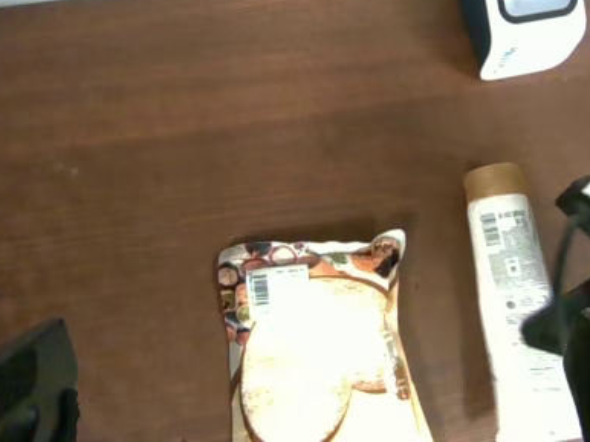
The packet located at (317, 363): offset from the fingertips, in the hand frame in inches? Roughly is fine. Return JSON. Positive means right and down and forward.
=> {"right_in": 0, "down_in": 9, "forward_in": 8}
